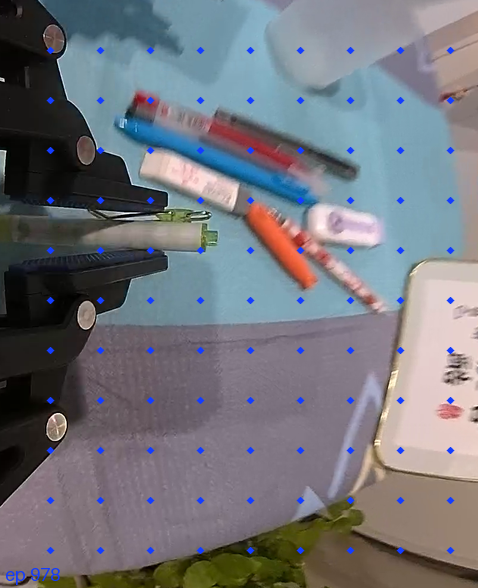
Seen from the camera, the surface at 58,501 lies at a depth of 15.0 cm.
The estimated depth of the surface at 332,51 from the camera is 20.2 cm.
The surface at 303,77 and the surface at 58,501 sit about 31.4 cm from each other.
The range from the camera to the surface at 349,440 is 26.7 cm.
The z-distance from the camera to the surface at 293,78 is 23.7 cm.
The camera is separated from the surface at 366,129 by 29.2 cm.
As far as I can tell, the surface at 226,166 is 20.3 cm from the camera.
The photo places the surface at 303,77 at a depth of 23.4 cm.
